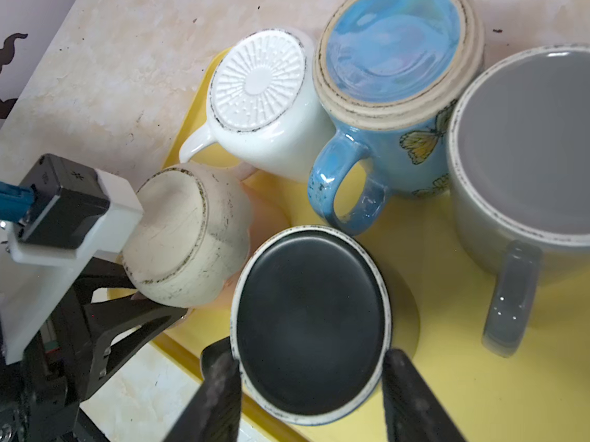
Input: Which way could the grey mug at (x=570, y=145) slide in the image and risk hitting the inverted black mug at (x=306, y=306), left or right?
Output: left
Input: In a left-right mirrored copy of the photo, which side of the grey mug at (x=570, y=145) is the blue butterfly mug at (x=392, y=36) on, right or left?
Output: right
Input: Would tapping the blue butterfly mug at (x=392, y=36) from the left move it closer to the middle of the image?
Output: no
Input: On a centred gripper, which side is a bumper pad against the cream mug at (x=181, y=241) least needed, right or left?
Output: right
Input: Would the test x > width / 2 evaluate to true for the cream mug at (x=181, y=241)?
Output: no
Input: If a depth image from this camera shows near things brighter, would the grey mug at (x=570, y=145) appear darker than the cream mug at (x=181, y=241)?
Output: no
